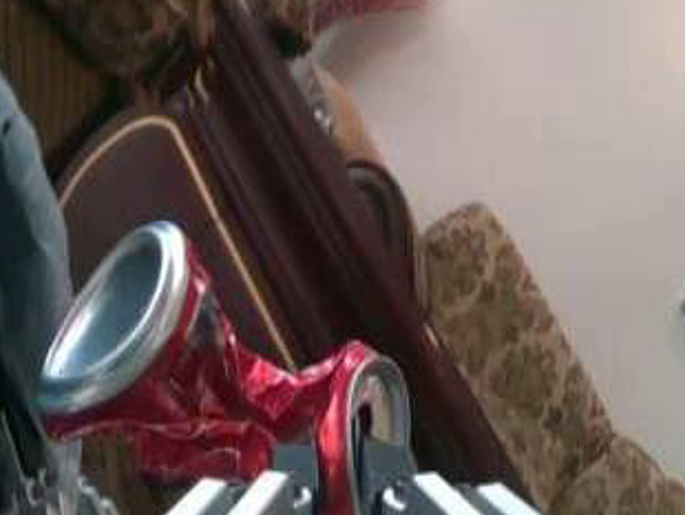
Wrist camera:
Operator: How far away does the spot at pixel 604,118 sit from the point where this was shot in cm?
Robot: 262 centimetres
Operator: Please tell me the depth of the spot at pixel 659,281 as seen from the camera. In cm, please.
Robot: 251 centimetres
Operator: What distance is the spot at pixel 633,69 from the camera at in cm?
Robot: 263 centimetres
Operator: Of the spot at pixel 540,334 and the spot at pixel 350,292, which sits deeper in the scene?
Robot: the spot at pixel 540,334
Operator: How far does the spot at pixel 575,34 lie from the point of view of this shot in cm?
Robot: 268 centimetres
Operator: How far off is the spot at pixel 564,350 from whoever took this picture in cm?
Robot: 227 centimetres
